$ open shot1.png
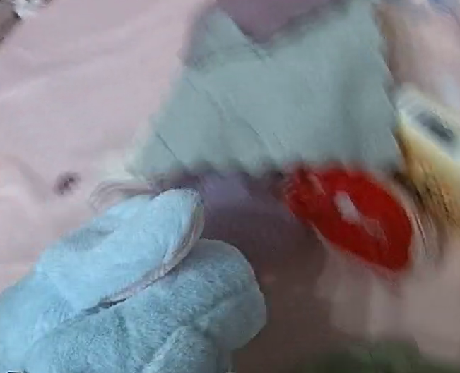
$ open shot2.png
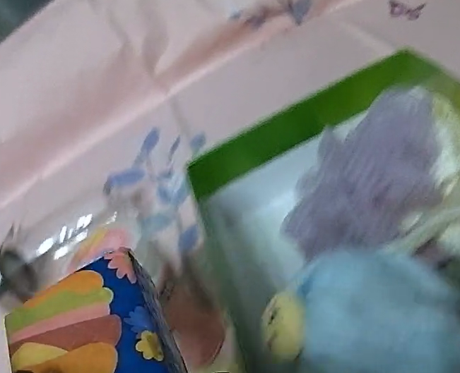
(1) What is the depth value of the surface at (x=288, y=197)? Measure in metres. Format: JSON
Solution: {"result_m": 0.349}
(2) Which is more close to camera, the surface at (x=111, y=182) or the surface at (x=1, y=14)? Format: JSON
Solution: {"result": "surface at (x=111, y=182)"}
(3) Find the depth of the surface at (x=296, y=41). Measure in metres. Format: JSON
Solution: {"result_m": 0.536}
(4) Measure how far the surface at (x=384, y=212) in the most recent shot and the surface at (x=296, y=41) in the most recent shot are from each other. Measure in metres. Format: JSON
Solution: {"result_m": 0.386}
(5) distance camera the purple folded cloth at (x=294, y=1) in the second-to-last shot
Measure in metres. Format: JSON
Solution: {"result_m": 0.215}
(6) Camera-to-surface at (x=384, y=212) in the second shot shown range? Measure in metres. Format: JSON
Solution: {"result_m": 0.204}
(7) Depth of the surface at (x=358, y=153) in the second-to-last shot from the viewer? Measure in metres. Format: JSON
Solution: {"result_m": 0.171}
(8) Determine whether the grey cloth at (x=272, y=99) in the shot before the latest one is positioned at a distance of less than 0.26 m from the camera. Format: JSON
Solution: {"result": true}
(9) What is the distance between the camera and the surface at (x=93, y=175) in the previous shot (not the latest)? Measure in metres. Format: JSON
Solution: {"result_m": 0.309}
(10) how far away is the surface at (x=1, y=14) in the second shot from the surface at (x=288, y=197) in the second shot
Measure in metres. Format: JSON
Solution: {"result_m": 0.916}
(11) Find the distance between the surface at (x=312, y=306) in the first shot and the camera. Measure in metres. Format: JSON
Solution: {"result_m": 0.198}
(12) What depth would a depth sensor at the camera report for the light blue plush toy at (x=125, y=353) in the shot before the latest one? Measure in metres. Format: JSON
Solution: {"result_m": 0.086}
